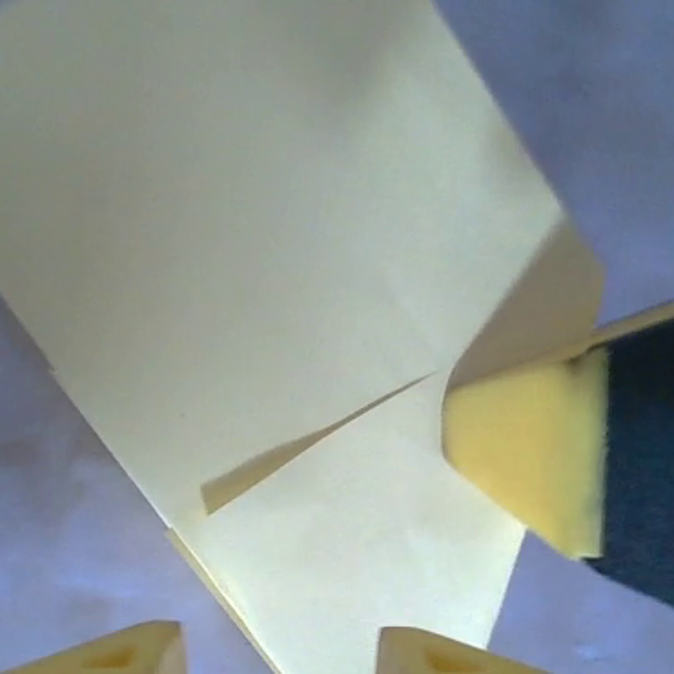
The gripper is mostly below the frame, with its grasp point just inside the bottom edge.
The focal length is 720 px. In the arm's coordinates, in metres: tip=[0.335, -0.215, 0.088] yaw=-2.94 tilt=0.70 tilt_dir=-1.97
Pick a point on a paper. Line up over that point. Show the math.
Paper: at (237, 179)
Going straight down, the gripper lands at: (137, 583)
Error right in the image ≈ 0.006 m
Error up in the image ≈ 0.079 m
Image right, in the arm's axes = (cos(yaw), sin(yaw)) = (cos(-2.94), sin(-2.94)) = (-0.980, -0.200)
Image up, in the arm's axes = (-sin(yaw), cos(yaw)) = (0.200, -0.980)
Move = error right × image right + error up × image up = 0.006 × (-0.980, -0.200) + 0.079 × (0.200, -0.980) = (0.010, -0.079) m
New position = tip + move = (0.335, -0.215) + (0.010, -0.079) = (0.345, -0.294) m
Length of the move = √(0.010² + (-0.079)²) = 0.080 m
Lined up before moving (within 0.02 m)? 0.080 ≥ 0.02, so no
